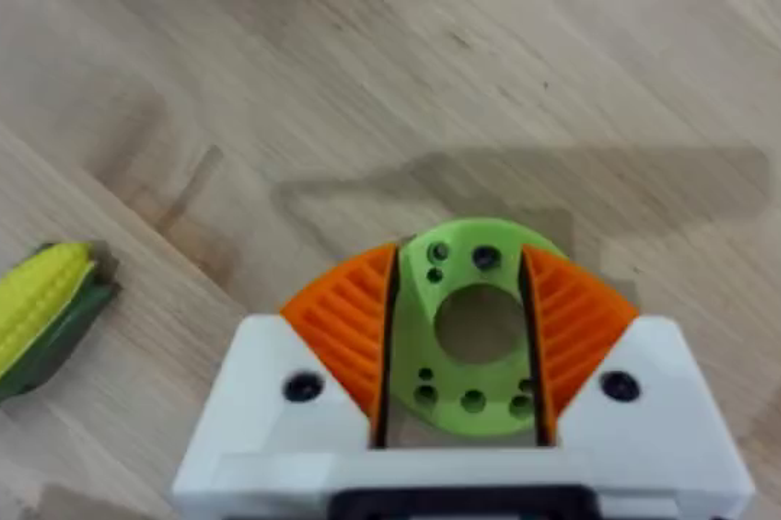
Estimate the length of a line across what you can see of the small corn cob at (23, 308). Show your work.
Physical span ~ 4.0 cm
Edge pixels: (0, 281), (66, 357)
Apparent span = sqrt((66 - 0)**2 + (357 - 281)**2) = 101 px
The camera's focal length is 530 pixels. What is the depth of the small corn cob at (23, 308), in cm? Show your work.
Depth = focal length * physical span / apparent span = 530 * 4.0 / 101 = 21.0 cm
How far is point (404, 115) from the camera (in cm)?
21.9
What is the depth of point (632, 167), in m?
0.218
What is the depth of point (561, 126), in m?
0.218
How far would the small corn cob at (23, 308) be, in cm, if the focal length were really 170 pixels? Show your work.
Depth = focal length * physical span / apparent span = 170 * 4.0 / 101 = 6.7 cm
